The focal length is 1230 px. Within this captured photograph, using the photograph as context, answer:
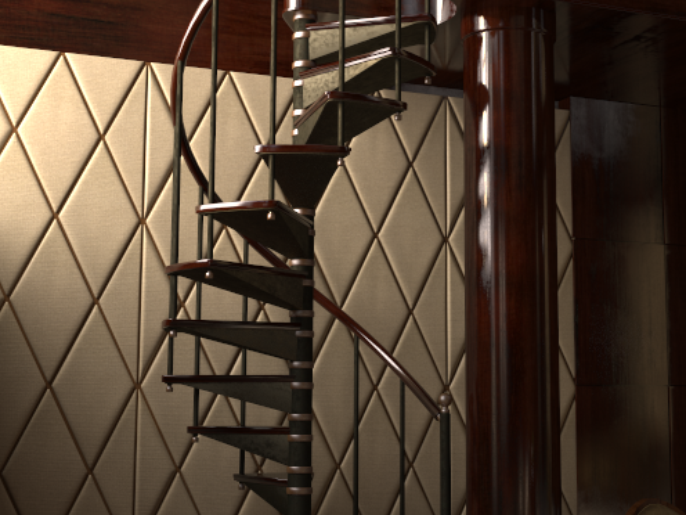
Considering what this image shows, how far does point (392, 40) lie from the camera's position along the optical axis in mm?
4127

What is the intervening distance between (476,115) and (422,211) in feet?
2.87

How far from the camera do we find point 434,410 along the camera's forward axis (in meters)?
4.04

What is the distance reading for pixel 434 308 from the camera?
4.83 meters

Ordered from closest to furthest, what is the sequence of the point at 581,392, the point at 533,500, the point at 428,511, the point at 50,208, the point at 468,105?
the point at 533,500 < the point at 468,105 < the point at 50,208 < the point at 428,511 < the point at 581,392

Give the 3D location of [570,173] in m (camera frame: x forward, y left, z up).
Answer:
(5.12, -0.96, 0.35)

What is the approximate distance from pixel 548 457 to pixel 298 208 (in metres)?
1.14

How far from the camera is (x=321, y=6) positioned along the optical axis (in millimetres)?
4105

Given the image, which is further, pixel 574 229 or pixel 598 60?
pixel 574 229

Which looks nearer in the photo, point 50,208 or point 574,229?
point 50,208

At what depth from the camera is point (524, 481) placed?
3831 mm

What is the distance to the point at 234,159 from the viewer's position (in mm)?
4593

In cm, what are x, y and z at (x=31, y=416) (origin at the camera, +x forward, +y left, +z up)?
(425, 105, -54)

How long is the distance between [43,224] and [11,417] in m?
0.66

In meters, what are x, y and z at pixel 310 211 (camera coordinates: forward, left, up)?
(4.05, 0.11, 0.15)

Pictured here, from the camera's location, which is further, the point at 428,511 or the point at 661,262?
the point at 661,262

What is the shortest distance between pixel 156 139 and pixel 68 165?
331 millimetres

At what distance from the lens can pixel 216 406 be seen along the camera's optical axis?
447 cm

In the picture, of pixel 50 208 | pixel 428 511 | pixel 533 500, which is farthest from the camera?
pixel 428 511

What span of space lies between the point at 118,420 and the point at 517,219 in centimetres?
157

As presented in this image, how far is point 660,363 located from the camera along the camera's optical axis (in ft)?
16.9

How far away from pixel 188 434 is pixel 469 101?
154 cm

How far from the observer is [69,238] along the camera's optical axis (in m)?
4.35
